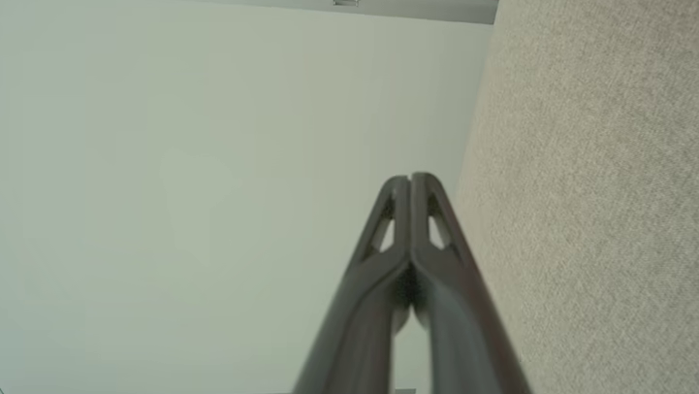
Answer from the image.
1. Depth estimate for the point at [510, 104], please. [cm] Reply in plain English.
It's 32.5 centimetres away.
2. Depth estimate for the point at [524, 122], please. [cm] Reply in plain English.
It's 29.8 centimetres away.
3. Depth estimate for the point at [158, 33], please. [cm] Reply in plain English.
It's 68.7 centimetres away.
4. Depth estimate for the point at [59, 163], please. [cm] Reply in plain English.
It's 81.7 centimetres away.
5. Depth estimate for the point at [534, 324], please. [cm] Reply in plain English.
It's 27.5 centimetres away.
